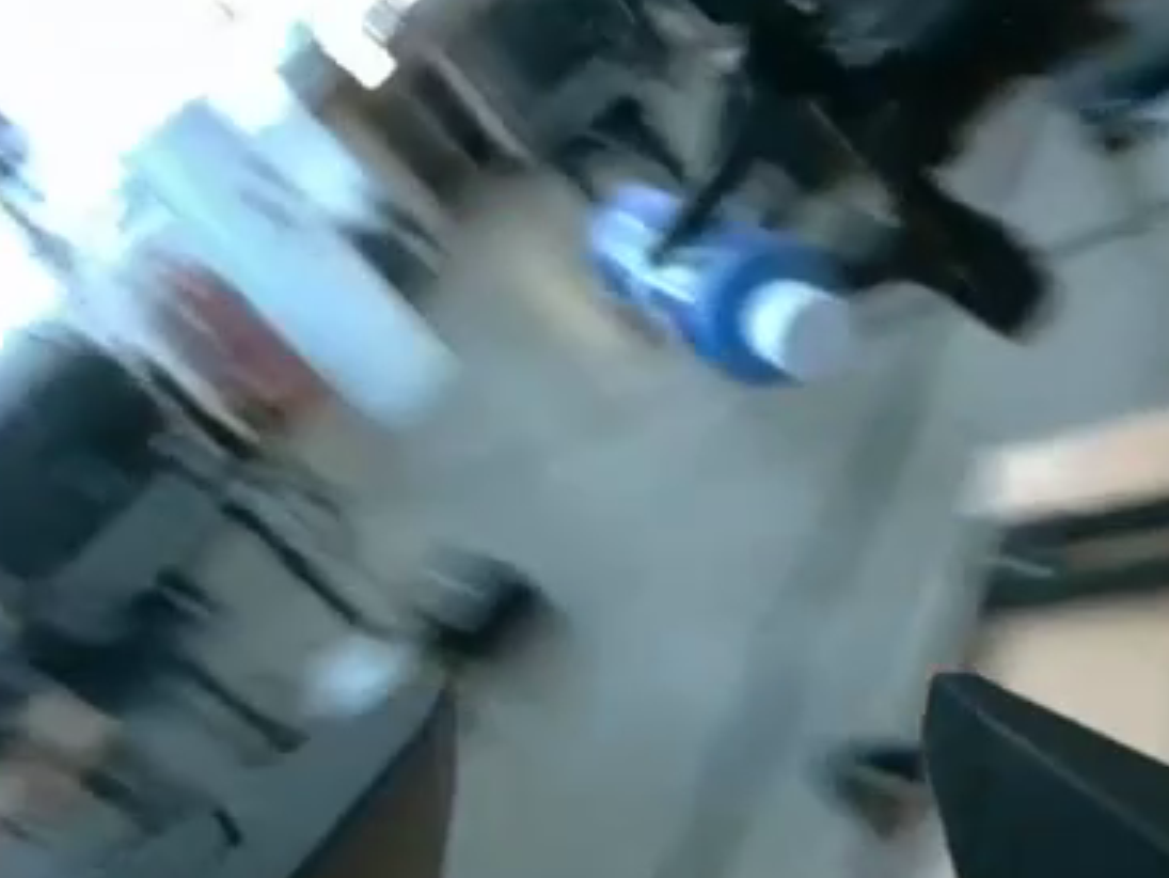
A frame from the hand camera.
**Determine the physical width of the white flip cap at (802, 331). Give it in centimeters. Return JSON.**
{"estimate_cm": 4.0}

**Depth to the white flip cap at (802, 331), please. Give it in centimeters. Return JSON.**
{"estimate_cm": 33.6}

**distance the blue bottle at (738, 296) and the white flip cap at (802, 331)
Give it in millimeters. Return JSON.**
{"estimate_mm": 30}

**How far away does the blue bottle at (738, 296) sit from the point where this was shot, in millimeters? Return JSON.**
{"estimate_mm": 354}

